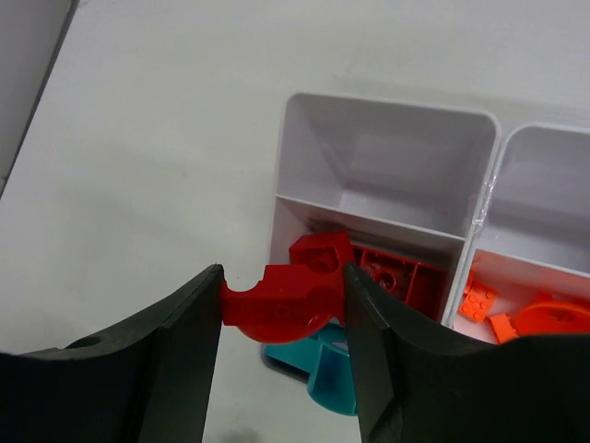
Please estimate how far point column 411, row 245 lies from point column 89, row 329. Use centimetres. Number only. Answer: 31.8
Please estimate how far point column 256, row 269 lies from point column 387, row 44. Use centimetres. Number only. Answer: 22.0
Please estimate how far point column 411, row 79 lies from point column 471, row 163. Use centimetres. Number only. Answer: 14.9
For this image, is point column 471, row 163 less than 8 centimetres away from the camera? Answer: No
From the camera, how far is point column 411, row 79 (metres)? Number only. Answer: 0.294
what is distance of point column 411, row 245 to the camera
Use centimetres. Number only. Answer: 20.3
